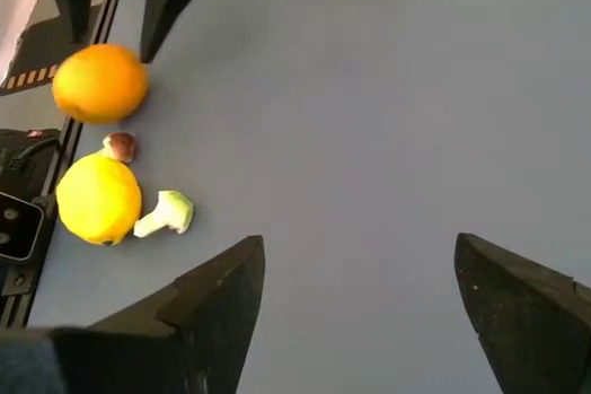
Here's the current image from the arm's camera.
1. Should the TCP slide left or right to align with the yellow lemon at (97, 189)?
left
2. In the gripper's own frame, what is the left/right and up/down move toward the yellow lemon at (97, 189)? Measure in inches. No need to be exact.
left: 6 inches / down: 1 inch
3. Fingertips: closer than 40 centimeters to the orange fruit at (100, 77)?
yes
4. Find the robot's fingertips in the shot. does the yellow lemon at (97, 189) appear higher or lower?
higher
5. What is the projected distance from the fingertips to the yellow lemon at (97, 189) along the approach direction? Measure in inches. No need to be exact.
5 inches
